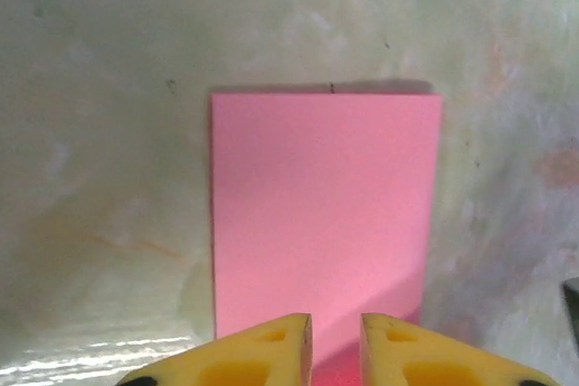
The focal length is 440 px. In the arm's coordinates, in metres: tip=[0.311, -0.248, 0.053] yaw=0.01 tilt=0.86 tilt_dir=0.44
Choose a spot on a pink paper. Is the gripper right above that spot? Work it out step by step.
Pink paper: at (322, 176)
Going straight down, the gripper lands at: (232, 256)
Error right in the image ≈ 0.034 m
Error up in the image ≈ 0.019 m
Image right, in the arm's axes = (cos(yaw), sin(yaw)) = (cos(0.01), sin(0.01)) = (1.000, 0.010)
Image up, in the arm's axes = (-sin(yaw), cos(yaw)) = (-0.010, 1.000)
Move = error right × image right + error up × image up = 0.034 × (1.000, 0.010) + 0.019 × (-0.010, 1.000) = (0.034, 0.019) m
New position = tip + move = (0.311, -0.248) + (0.034, 0.019) = (0.345, -0.229) m
Distance to move = √(0.034² + 0.019²) = 0.039 m
Lined up (within 0.02 m)? 0.039 ≥ 0.02, so no
